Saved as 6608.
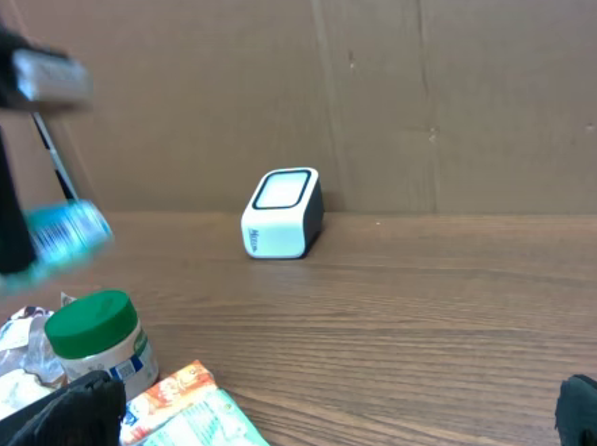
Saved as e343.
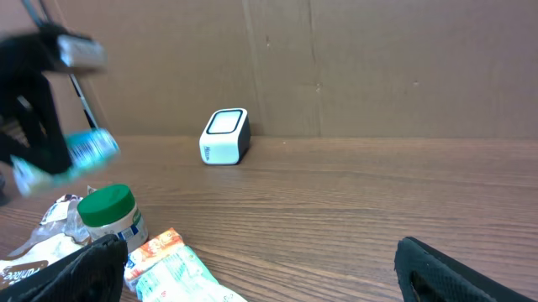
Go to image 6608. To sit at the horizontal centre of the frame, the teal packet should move right.
